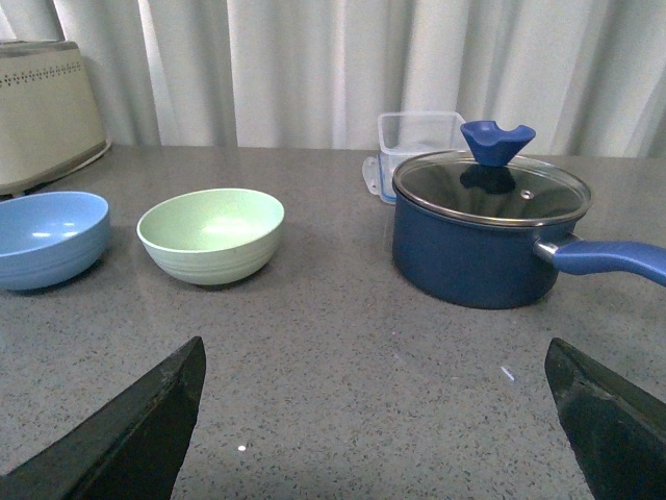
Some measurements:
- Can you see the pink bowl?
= no
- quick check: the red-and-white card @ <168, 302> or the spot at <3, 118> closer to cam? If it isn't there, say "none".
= none
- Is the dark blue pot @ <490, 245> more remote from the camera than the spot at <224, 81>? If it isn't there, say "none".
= no
